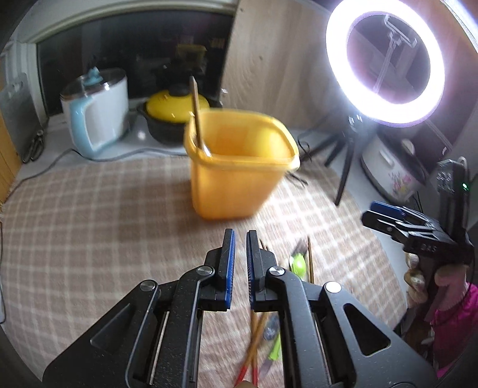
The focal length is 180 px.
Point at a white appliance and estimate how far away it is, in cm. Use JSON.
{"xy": [95, 100], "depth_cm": 23.9}
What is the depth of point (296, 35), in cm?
35.0
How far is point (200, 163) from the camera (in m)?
0.189
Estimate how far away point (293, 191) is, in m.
0.389
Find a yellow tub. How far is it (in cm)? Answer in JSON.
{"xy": [253, 150], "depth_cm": 30.5}
